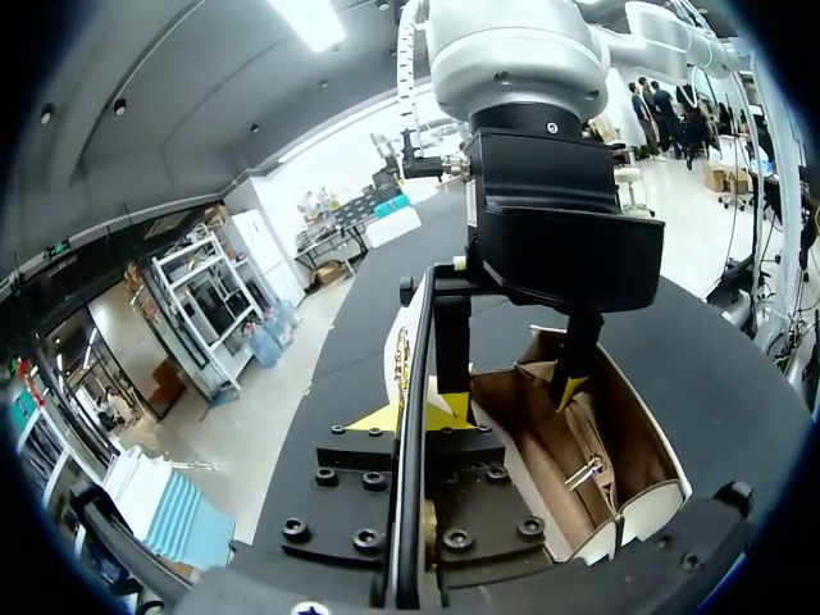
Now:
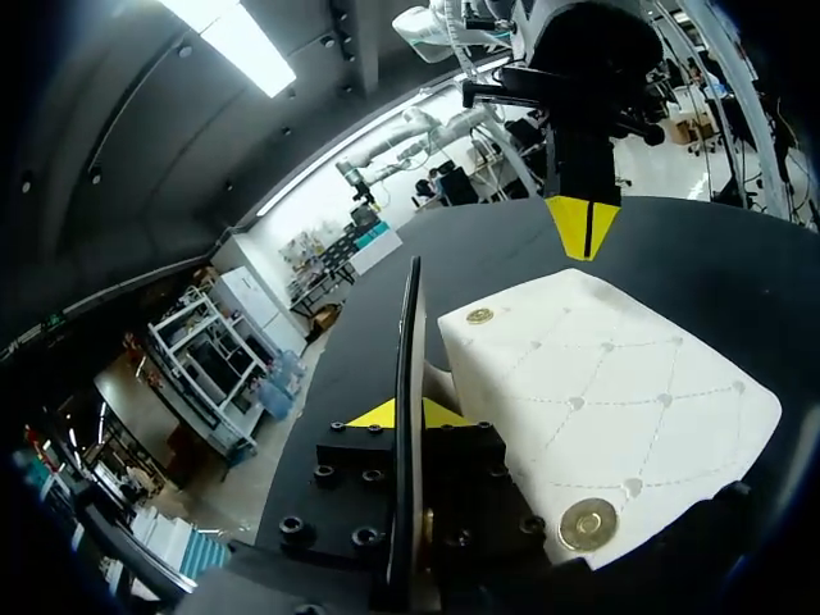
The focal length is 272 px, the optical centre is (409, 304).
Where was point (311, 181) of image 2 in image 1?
[339, 136]
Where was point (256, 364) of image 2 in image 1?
[253, 309]
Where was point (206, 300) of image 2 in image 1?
[214, 239]
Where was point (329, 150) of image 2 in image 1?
[363, 110]
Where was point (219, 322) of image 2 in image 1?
[223, 262]
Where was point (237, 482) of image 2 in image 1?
[216, 424]
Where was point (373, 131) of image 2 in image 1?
[411, 99]
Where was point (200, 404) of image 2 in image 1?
[192, 342]
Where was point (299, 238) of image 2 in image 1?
[316, 191]
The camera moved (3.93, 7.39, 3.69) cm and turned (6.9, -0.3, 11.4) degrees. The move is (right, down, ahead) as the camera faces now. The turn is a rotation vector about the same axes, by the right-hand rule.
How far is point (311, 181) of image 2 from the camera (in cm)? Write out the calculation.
In image 1: (339, 136)
Lens distortion: too large to triangulate
Estimated depth ≈ 528.4 cm
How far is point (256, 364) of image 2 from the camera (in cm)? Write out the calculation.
In image 1: (253, 309)
Lens distortion: too large to triangulate
Estimated depth ≈ 358.5 cm
